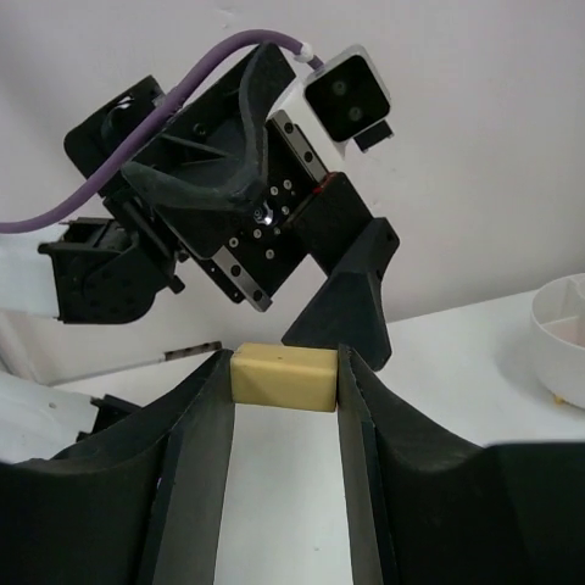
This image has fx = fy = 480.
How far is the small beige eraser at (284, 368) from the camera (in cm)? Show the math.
Actual size ≈ 1.7 cm
Edge pixels: (281, 406), (286, 347)
Apparent size = √((286 − 281)² + (406 − 347)²) = 59 px
Distance from the camera = focal length × actual size / apparent size = 480 × 1.7 / 59 = 13.8 cm
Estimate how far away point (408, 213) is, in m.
0.68
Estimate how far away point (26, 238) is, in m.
0.31
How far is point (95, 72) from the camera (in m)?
0.57
